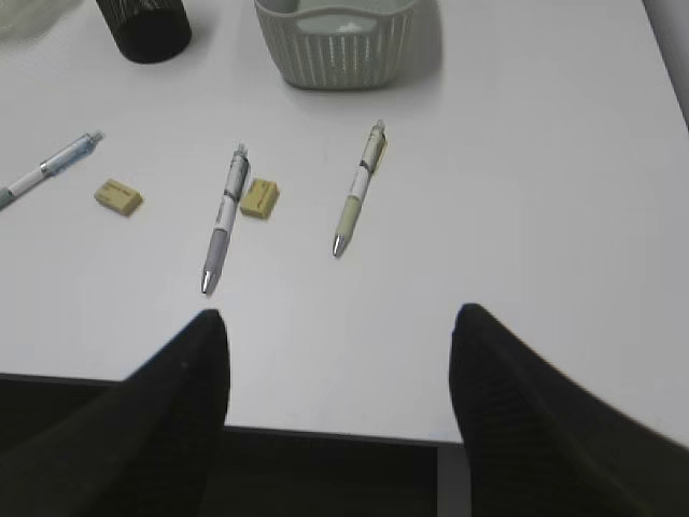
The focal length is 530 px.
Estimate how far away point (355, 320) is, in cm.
38.7
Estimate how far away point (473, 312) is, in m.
0.115
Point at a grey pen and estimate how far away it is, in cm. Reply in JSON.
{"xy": [82, 145], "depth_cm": 47.6}
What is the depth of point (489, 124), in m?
0.483
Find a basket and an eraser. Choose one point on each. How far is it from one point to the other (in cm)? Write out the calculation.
Basket: at (326, 43), depth ≈ 45.3 cm
Eraser: at (115, 196), depth ≈ 44.0 cm
Difference in the image plane ≈ 21.8 cm
Depth difference = 45.3 − 44.0 = 1.3 cm
Distance = √(difference in the image plane² + depth difference²) = √(21.8² + 1.3²) = 21.8 cm
